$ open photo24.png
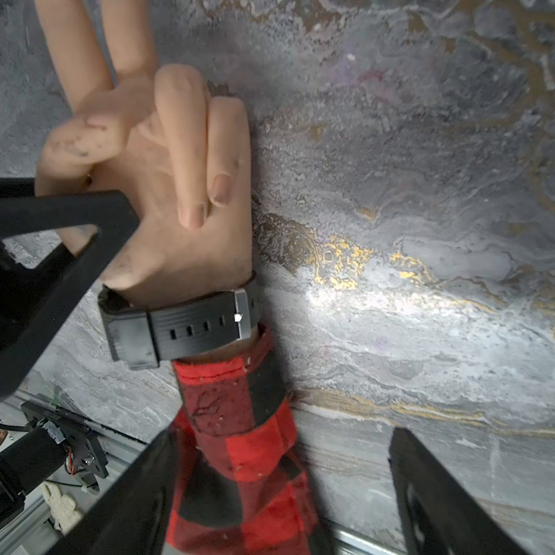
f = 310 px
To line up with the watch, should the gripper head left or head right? left
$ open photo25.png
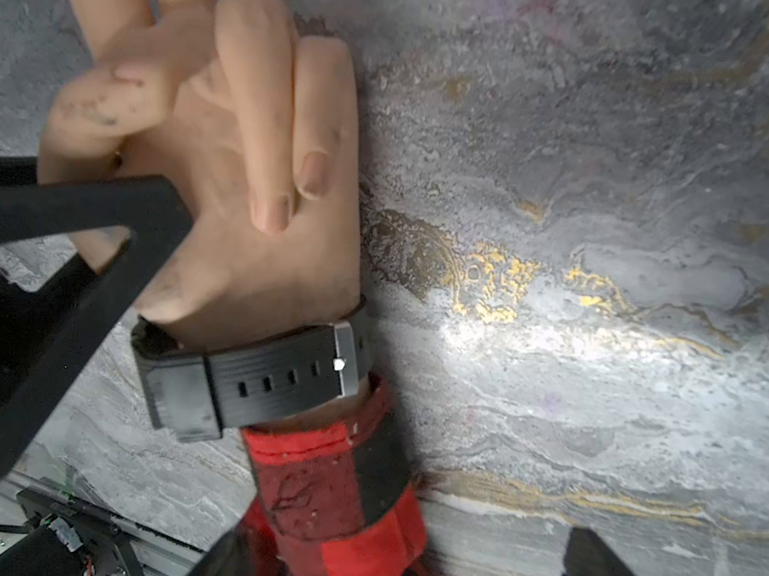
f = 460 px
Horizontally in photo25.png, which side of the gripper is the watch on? left
